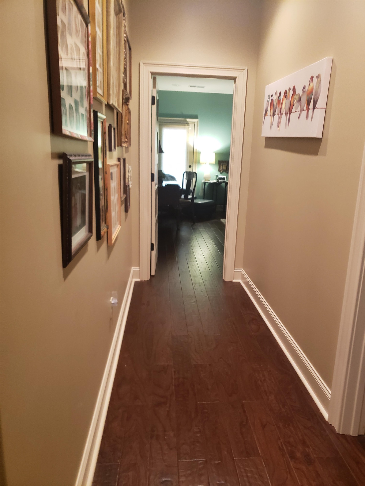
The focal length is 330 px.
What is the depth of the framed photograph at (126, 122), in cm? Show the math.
Opposite edges: (126, 103), (126, 147)
Real span ≈ 32.9 cm
Apparent span = 147 − 103 = 44 px
Depth = focal length × real span ÷ apparent span = 330 × 32.9 ÷ 44 = 246.8 cm
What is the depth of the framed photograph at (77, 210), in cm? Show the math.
Opposite edges: (67, 153), (66, 266)
Real span ≈ 36.7 cm
Apparent span = √((67 − 66)² + (266 − 153)²) = 113 px
Depth = focal length × real span ÷ apparent span = 330 × 36.7 ÷ 113 = 107.2 cm
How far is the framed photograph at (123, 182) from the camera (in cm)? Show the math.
Opposite edges: (122, 158), (123, 199)
Real span ≈ 29.5 cm
Apparent span = √((123 − 122)² + (199 − 158)²) = 41 px
Depth = focal length × real span ÷ apparent span = 330 × 29.5 ÷ 41 = 237.4 cm
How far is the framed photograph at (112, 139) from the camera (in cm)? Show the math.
Opposite edges: (111, 124), (111, 151)
Real span ≈ 15.7 cm
Apparent span = 151 − 124 = 27 px
Depth = focal length × real span ÷ apparent span = 330 × 15.7 ÷ 27 = 191.9 cm
